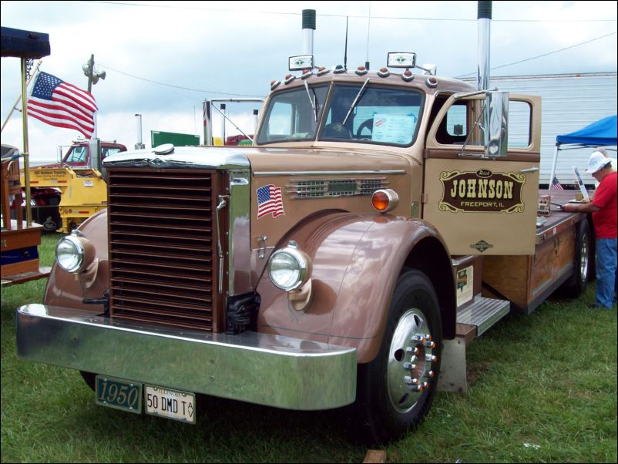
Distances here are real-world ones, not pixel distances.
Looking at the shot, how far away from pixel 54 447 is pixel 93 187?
1065cm

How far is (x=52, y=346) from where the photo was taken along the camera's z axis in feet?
11.0

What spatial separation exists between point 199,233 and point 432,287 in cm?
147

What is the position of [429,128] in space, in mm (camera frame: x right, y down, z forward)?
(885, -761, 4746)

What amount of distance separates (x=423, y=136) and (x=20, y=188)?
13.2ft

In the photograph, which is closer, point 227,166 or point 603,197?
point 227,166

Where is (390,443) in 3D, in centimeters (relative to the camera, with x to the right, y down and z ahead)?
(43, 113, 346)

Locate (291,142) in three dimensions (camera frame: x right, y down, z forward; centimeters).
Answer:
(-13, -68, 492)

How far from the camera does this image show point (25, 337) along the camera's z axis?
3434 millimetres

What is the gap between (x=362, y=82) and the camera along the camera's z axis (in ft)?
15.9

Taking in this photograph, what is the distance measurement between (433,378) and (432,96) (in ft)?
6.96

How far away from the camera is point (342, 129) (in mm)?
4773

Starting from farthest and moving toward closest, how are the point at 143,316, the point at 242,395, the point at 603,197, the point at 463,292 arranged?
the point at 603,197, the point at 463,292, the point at 143,316, the point at 242,395

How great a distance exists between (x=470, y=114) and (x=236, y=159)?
2.68 meters

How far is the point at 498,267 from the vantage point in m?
5.54

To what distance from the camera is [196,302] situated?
3.29m

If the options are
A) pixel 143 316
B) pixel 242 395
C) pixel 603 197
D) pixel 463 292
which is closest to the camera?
pixel 242 395

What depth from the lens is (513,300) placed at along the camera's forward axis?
5.51 m

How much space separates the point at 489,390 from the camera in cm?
428

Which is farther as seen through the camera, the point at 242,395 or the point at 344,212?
the point at 344,212

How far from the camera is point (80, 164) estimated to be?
15320 millimetres

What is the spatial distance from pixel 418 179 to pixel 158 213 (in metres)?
2.04

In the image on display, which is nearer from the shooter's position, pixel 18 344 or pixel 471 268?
pixel 18 344
